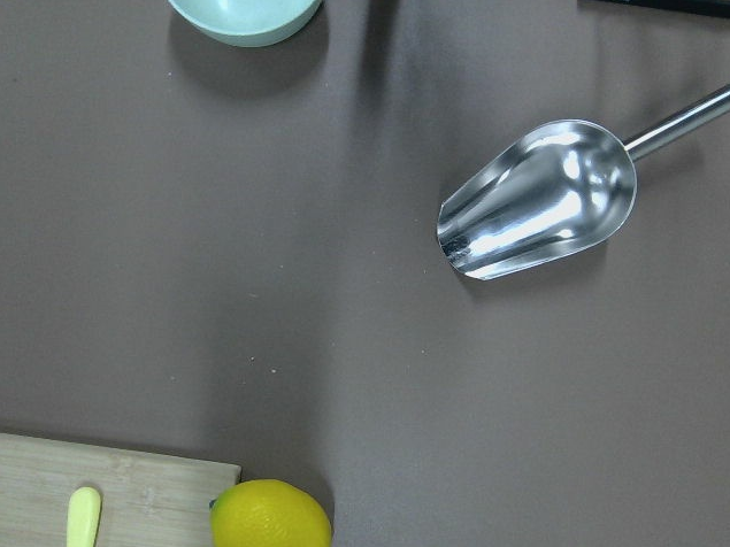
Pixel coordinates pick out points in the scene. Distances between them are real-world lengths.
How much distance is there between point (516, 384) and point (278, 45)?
33.7 cm

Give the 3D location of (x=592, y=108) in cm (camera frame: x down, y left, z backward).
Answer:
(-13.6, -18.7, -43.6)

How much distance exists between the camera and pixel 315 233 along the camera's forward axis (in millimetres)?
427

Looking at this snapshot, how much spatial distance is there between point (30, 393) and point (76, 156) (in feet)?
0.632

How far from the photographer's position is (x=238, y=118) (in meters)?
0.437

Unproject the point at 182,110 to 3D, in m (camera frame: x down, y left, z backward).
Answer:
(-0.134, 0.151, -0.439)

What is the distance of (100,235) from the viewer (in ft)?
1.408

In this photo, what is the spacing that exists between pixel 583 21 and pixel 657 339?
10.59 inches

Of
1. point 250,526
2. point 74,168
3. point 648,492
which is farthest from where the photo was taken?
point 74,168

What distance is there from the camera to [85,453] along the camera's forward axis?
1.315 ft

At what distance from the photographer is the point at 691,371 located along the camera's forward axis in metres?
0.413

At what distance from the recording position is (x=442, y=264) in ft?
1.389

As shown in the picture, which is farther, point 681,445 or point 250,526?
point 681,445

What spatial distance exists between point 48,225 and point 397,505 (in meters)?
0.354

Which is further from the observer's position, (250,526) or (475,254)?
(475,254)

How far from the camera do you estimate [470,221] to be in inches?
16.07

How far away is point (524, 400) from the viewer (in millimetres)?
412

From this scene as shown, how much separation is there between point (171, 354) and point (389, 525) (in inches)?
8.41

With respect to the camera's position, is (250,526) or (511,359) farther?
(511,359)

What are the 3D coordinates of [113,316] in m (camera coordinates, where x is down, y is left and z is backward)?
(0.034, 0.200, -0.423)

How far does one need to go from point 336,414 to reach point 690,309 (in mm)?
290

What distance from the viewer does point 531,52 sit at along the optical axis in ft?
1.446

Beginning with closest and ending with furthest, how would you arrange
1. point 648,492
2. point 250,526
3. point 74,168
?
point 250,526
point 648,492
point 74,168
